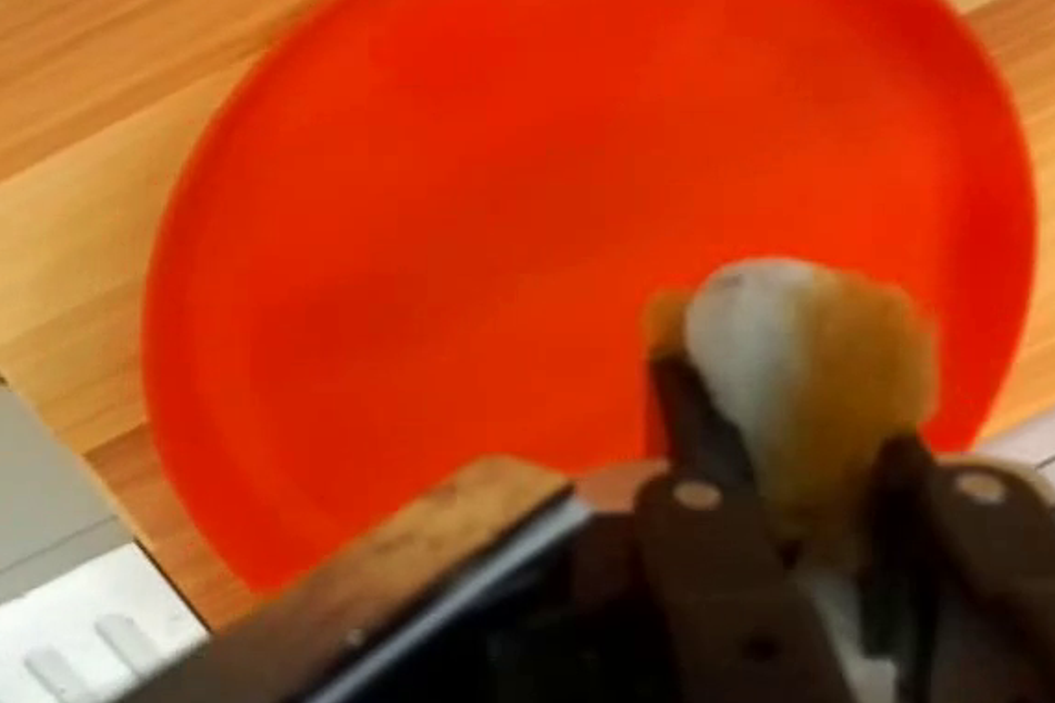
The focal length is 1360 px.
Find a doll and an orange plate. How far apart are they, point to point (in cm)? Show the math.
Doll: at (813, 361), depth ≈ 15.3 cm
Orange plate: at (511, 176), depth ≈ 26.8 cm
Gap across the image ≈ 4.8 cm
Depth gap = 26.8 − 15.3 = 11.5 cm
Total distance = √(gap across the image² + depth gap²) = √(4.8² + 11.5²) = 12.5 cm
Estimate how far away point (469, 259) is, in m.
0.28
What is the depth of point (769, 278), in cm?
15.6
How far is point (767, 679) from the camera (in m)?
0.09
